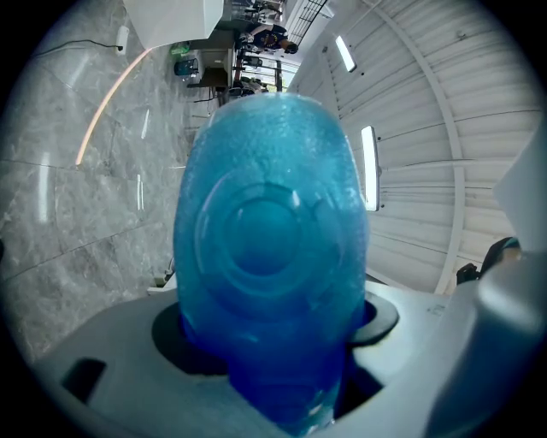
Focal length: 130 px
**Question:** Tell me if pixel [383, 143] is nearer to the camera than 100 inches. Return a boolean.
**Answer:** True

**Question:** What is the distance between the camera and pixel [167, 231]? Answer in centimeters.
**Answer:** I'd say 131 centimeters.

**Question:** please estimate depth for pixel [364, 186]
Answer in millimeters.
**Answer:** It's about 1898 millimeters away.

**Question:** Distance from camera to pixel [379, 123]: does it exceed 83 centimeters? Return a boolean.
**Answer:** True

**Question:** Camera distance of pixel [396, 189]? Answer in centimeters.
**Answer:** That's 139 centimeters.

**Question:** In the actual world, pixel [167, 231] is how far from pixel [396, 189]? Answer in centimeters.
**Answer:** Straight line: 306 centimeters.

